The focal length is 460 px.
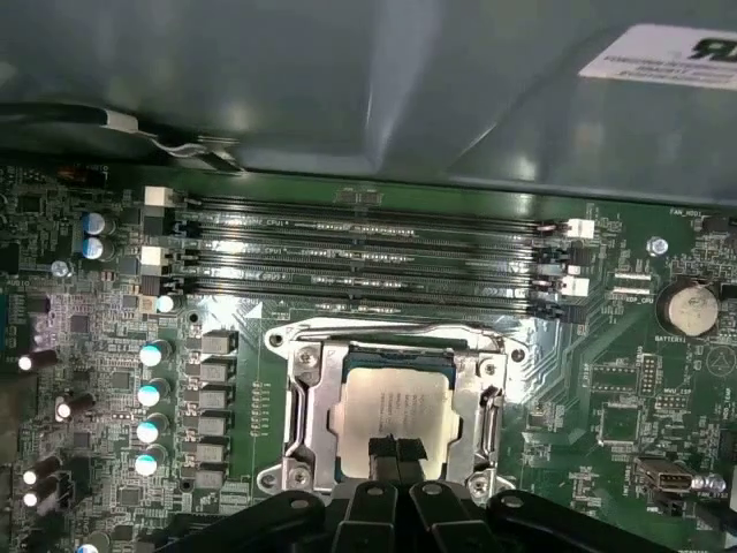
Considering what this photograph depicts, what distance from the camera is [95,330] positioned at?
0.175 metres

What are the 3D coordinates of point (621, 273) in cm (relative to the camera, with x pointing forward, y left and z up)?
(18.1, -10.1, 0.3)

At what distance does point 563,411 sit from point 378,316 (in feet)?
0.280

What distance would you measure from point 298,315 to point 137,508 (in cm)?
10.1

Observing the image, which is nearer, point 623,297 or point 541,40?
point 541,40

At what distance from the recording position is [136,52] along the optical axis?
0.286 feet

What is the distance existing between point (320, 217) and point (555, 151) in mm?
87

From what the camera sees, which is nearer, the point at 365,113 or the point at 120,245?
the point at 365,113

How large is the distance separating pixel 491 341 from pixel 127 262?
14.4cm

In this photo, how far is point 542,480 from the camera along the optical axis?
7.29 inches

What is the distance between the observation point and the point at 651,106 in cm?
8.5

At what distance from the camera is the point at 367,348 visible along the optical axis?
17.3 centimetres

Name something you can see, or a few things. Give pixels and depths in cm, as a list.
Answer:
- coin battery (692,310): 17.7 cm
- metal-framed socket (308,396): 17.4 cm
- cpu (392,404): 17.2 cm

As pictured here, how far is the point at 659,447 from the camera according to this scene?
0.611ft

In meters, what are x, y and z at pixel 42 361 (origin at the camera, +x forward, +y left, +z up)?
(0.168, 0.122, -0.029)

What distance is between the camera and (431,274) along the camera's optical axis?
0.176 m

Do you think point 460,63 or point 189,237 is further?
point 189,237

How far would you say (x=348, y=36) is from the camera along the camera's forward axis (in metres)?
0.073
